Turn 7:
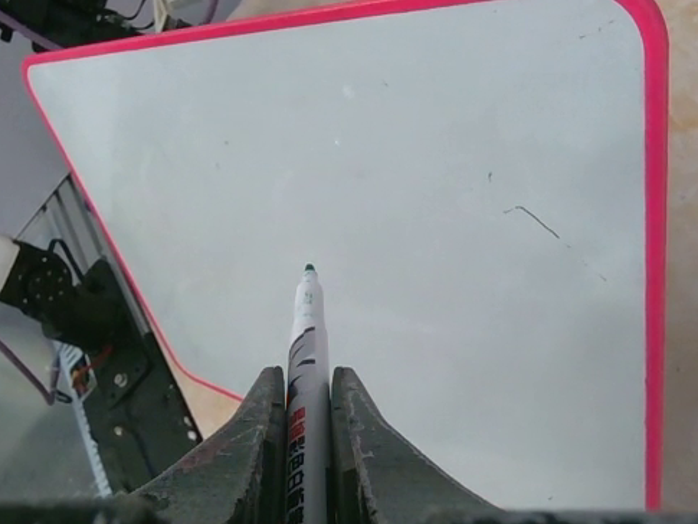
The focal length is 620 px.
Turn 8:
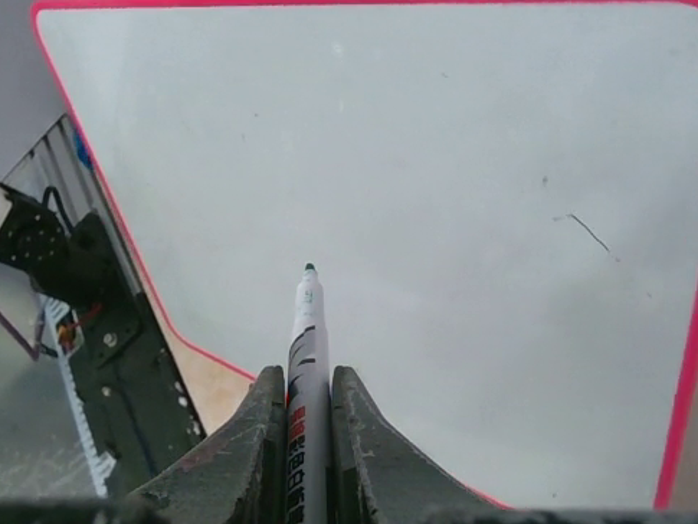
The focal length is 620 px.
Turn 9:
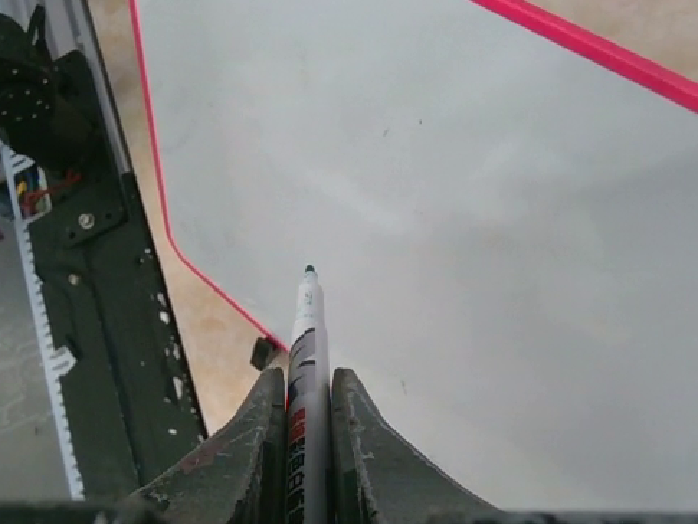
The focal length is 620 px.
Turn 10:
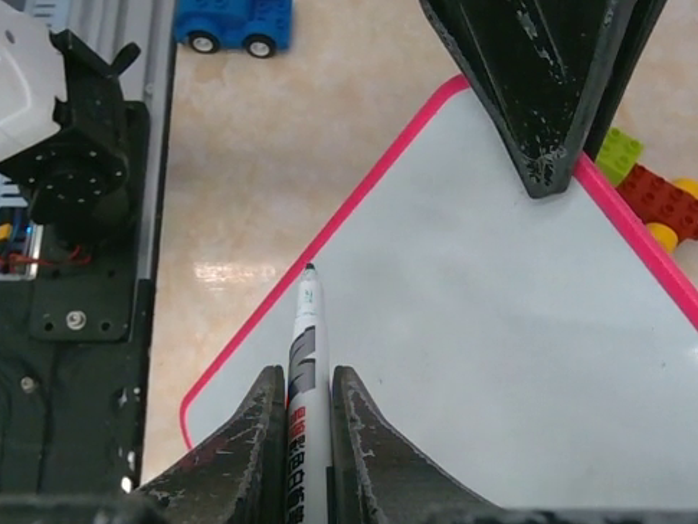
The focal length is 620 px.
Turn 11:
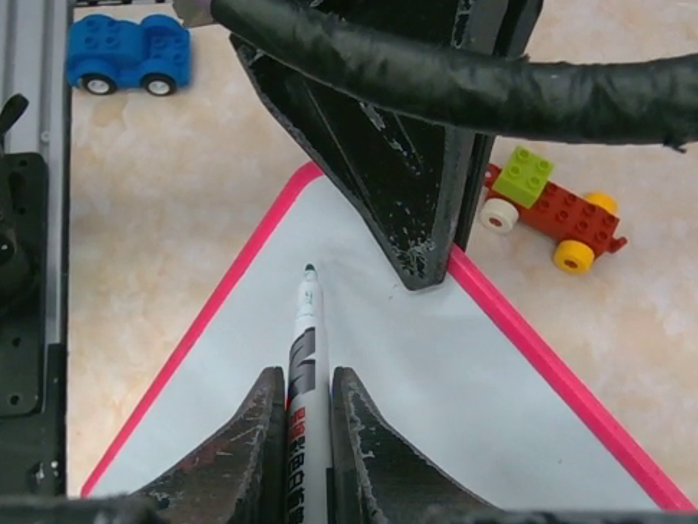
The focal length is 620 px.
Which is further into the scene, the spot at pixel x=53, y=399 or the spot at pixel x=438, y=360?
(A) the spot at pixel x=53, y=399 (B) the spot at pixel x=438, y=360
A
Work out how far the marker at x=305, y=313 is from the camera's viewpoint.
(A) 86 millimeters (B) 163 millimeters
B
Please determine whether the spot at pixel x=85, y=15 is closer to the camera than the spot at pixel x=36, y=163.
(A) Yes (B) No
B
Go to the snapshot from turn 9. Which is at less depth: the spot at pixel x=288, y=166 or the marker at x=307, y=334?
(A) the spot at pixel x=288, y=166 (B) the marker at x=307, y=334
B
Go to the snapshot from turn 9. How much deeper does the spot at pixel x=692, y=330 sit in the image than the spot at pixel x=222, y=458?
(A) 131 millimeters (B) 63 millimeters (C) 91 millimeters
A
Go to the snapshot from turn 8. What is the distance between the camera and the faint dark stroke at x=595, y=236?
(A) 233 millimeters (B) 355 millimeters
A
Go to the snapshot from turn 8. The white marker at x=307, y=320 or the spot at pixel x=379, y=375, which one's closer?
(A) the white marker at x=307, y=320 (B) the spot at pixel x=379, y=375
A
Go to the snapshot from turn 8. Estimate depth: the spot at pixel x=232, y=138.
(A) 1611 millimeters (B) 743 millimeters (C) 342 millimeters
C
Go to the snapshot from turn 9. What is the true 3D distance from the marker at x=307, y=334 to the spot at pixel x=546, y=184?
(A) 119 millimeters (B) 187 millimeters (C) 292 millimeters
A
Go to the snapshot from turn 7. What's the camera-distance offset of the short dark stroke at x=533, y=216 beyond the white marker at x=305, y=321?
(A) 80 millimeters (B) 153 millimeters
A
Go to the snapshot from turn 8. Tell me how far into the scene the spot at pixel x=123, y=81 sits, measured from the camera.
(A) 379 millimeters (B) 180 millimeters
A
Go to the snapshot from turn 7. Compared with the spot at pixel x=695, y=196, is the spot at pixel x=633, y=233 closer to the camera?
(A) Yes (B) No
A
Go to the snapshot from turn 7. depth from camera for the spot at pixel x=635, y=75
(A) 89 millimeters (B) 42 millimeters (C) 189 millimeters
C
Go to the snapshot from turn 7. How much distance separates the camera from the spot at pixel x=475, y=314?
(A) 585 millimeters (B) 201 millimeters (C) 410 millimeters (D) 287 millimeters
D
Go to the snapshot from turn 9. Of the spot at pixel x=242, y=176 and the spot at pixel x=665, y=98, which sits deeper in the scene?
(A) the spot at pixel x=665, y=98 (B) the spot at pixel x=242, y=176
B
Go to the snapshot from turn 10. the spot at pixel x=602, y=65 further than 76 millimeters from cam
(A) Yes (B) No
A
